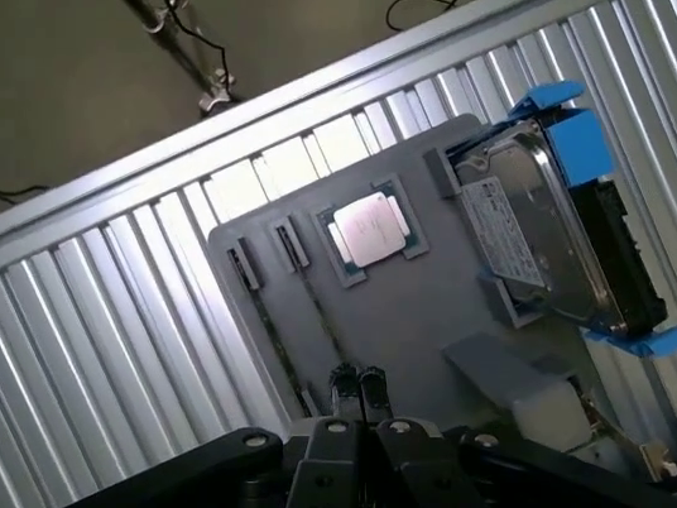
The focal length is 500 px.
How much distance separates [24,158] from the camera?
1.158 m

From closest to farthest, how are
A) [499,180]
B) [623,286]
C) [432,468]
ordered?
[432,468] → [623,286] → [499,180]

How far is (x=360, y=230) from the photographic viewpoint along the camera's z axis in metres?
0.333

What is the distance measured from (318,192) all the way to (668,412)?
0.300 metres

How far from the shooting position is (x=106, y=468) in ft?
1.156

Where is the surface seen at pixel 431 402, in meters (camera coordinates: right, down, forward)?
(0.065, 0.104, 0.352)

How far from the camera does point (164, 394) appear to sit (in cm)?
35.3

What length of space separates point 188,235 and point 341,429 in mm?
267

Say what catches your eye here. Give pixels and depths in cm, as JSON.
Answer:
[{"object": "grey parts tray", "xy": [421, 316], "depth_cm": 35.0}, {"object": "square CPU", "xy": [371, 228], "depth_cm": 33.3}, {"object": "ram", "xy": [312, 316], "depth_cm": 34.7}]

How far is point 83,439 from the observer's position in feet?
1.154

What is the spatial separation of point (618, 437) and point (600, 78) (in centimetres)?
24.6

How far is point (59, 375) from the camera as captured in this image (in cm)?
35.0

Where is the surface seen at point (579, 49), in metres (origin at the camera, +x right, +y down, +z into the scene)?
(0.173, -0.147, 0.359)

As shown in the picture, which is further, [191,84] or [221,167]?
[191,84]

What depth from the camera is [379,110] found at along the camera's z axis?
0.352 m

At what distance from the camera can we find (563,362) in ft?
1.126

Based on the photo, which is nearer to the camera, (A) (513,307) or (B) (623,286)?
(B) (623,286)

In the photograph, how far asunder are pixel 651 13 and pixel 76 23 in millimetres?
1231
